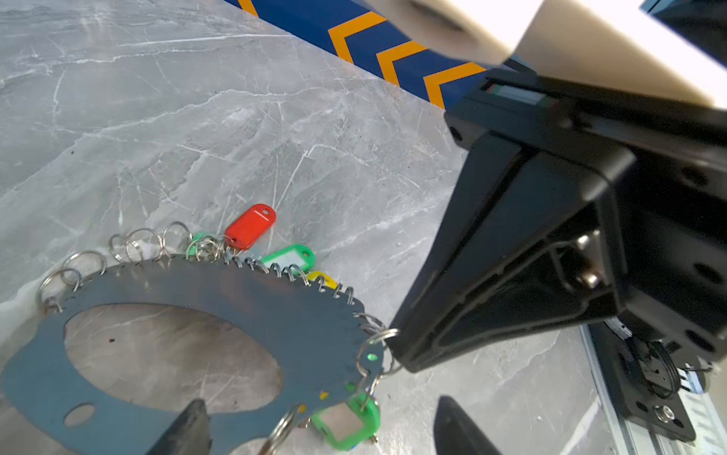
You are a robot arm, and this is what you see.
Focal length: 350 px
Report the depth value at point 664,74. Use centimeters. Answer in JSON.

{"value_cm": 9.0}

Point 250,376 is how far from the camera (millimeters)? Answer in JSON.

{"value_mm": 202}

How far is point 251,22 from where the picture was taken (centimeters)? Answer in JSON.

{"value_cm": 44.7}

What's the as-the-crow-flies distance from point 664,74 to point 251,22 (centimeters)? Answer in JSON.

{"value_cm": 47.5}

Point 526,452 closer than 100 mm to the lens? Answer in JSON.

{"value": false}

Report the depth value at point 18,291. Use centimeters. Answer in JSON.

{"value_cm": 17.1}

